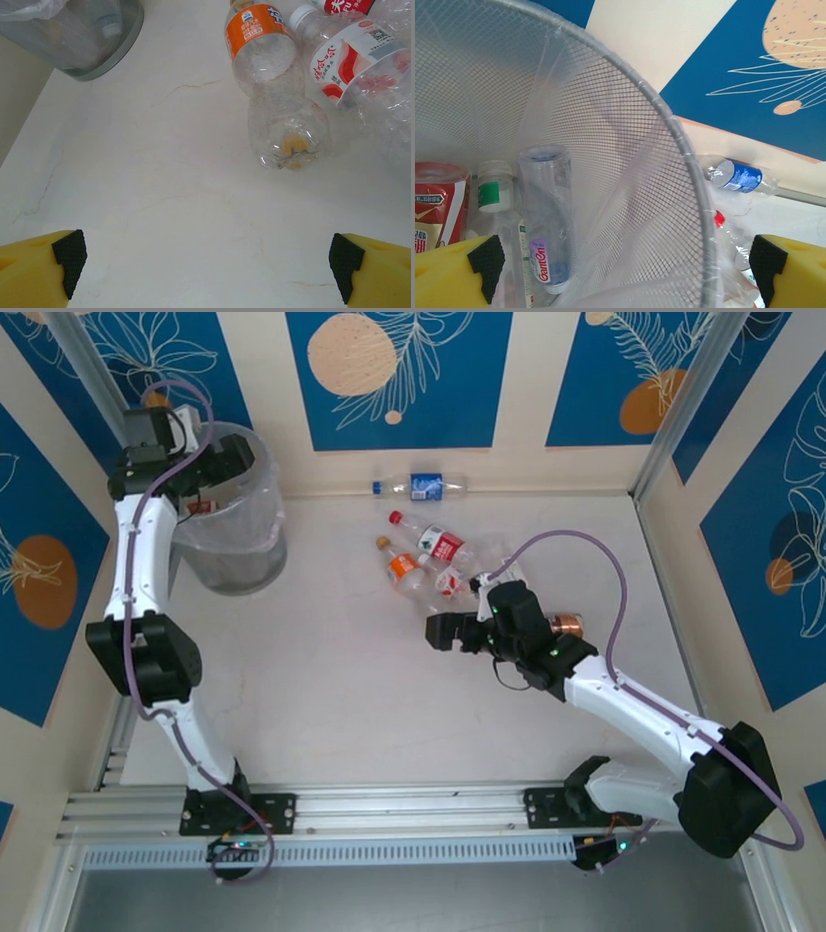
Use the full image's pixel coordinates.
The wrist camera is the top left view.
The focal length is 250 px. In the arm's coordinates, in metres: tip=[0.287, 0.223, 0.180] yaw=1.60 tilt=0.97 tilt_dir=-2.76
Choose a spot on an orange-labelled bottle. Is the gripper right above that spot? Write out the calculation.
Orange-labelled bottle: pixel (266, 77)
Spot straight below the gripper: (287, 257)
Error right in the picture ≈ 0.010 m (measured in the arm's xy plane; from this camera angle, the point appears left of the landing spot)
Error up in the picture ≈ 0.160 m
Picture right, in the arm's axes = (cos(yaw), sin(yaw)) = (cos(1.60), sin(1.60)) = (-0.029, 1.000)
Picture up, in the arm's axes = (-sin(yaw), cos(yaw)) = (-1.000, -0.029)
Move = error right · picture right + error up · picture up = 0.010 · (-0.029, 1.000) + 0.160 · (-1.000, -0.029) = (-0.160, 0.005) m
Goal = tip + move = (0.287, 0.223) + (-0.160, 0.005) = (0.127, 0.228) m
Length of the move = √((-0.160)² + 0.005²) = 0.160 m
Lined up (within 0.02 m)? 0.160 ≥ 0.02, so no
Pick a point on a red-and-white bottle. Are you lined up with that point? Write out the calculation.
Red-and-white bottle: pixel (350, 58)
Spot straight below the gripper: (287, 257)
Error right in the picture ≈ 0.080 m
Error up in the picture ≈ 0.151 m
Picture right, in the arm's axes = (cos(yaw), sin(yaw)) = (cos(1.60), sin(1.60)) = (-0.029, 1.000)
Picture up, in the arm's axes = (-sin(yaw), cos(yaw)) = (-1.000, -0.029)
Move = error right · picture right + error up · picture up = 0.080 · (-0.029, 1.000) + 0.151 · (-1.000, -0.029) = (-0.153, 0.076) m
Goal = tip + move = (0.287, 0.223) + (-0.153, 0.076) = (0.134, 0.299) m
Length of the move = √((-0.153)² + 0.076²) = 0.171 m
Lined up (within 0.02 m)? 0.171 ≥ 0.02, so no
